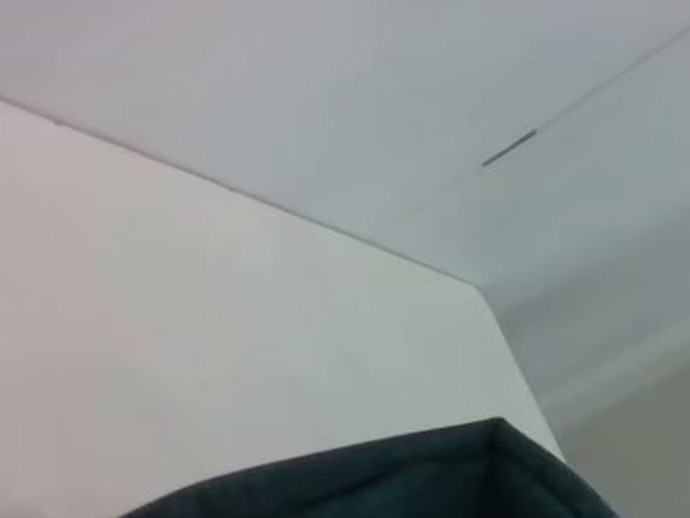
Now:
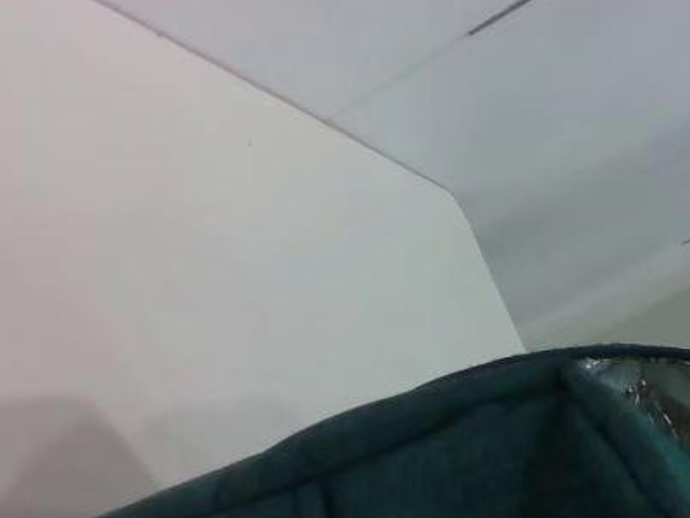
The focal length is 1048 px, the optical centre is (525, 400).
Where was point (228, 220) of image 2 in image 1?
[294, 332]
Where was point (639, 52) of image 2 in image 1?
[628, 165]
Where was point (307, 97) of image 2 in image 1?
[351, 223]
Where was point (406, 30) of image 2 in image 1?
[430, 167]
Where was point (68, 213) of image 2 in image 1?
[180, 340]
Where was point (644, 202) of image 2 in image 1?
[649, 283]
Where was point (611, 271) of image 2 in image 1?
[627, 343]
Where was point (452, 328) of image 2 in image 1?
[479, 406]
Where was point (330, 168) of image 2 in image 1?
[371, 279]
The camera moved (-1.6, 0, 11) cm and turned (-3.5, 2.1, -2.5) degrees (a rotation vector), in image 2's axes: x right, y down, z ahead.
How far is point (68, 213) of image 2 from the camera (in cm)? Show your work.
Match in image 1: (180, 340)
Lens distortion: small
Without the rotation = (180, 340) rotated by (3.5, -2.1, 2.5) degrees = (139, 258)
Shift in x = 139 - 68 = 71 px
Pixels from centre = 139 - 525 = -386 px
Depth = (focal length * move right - pixels from centre * move ahead) / shift = (1048 * (-1.6) - (-386) * 11) / 71 = (-1676.8 - (-4246)) / 71 = 2569.2 / 71 = 36.2 cm
